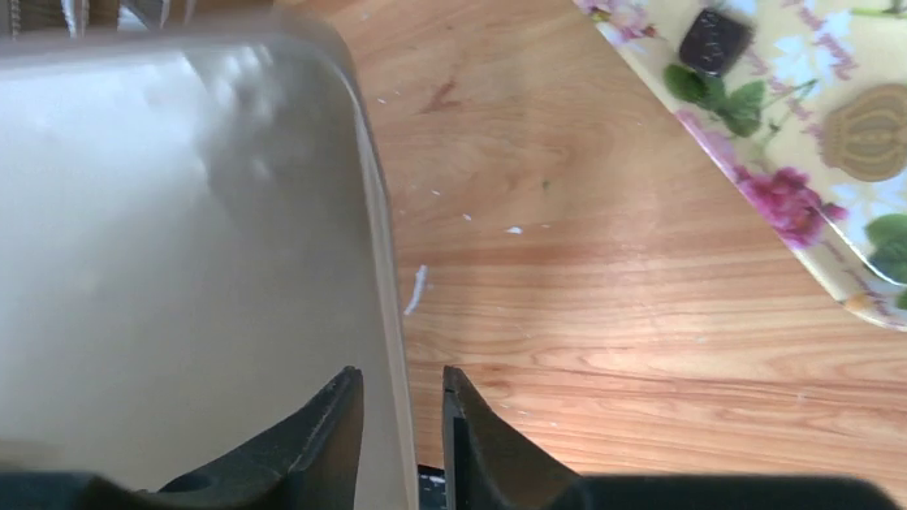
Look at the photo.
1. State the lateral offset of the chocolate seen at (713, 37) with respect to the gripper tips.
It comes to 10.2 cm right.
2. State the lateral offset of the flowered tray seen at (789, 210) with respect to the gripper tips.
It comes to 12.6 cm right.
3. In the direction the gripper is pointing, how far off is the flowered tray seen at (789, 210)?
Approximately 6.2 cm.
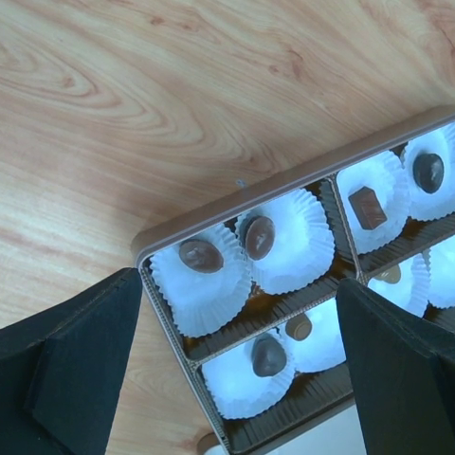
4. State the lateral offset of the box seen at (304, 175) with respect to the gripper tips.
It comes to 4.6 cm right.
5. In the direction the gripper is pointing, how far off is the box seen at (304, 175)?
Approximately 14.6 cm.
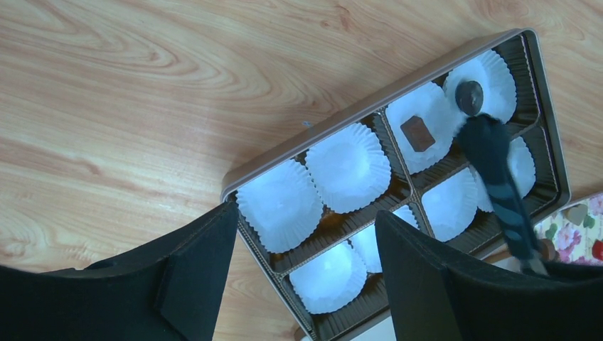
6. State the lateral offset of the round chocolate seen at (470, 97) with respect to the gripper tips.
It comes to 16.6 cm right.
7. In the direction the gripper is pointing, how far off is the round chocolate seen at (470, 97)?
Approximately 18.4 cm.
